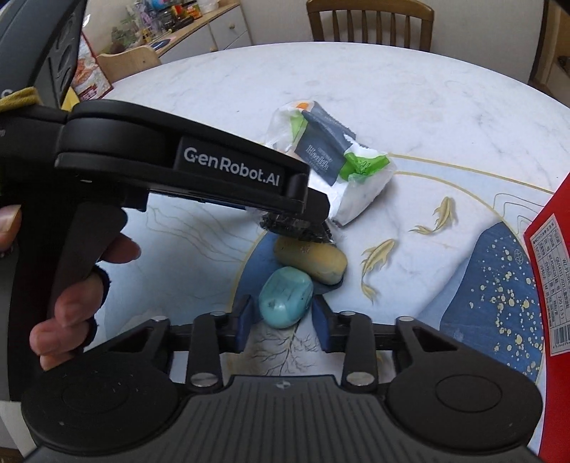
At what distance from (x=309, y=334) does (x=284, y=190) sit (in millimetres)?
105

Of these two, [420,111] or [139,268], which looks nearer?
[139,268]

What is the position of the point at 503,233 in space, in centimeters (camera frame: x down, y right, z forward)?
(-0.3, 18.3, 16.5)

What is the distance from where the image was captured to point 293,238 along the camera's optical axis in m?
0.174

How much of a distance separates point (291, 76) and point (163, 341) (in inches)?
14.53

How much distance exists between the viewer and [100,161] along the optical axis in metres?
0.053

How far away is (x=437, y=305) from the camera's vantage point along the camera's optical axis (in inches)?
6.05

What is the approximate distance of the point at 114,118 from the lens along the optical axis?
5.3 cm

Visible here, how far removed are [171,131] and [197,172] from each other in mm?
14

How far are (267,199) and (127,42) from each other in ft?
3.127

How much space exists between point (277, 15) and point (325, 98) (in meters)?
0.929

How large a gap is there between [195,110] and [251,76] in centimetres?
10.4

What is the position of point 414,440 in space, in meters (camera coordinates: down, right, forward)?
(0.038, 0.025, 0.035)

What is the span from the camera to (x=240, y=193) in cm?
8.1

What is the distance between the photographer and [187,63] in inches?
18.05

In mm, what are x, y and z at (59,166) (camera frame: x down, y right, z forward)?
(-19, -59, 50)

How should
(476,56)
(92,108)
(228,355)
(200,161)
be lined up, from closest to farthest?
(92,108) < (200,161) < (228,355) < (476,56)

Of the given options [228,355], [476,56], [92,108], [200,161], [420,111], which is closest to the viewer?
[92,108]

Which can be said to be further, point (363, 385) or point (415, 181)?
point (415, 181)

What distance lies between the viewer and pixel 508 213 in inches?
6.76

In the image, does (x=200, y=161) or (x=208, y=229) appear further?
(x=208, y=229)

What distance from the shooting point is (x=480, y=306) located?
0.474ft

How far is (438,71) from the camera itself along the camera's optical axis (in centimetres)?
29.4
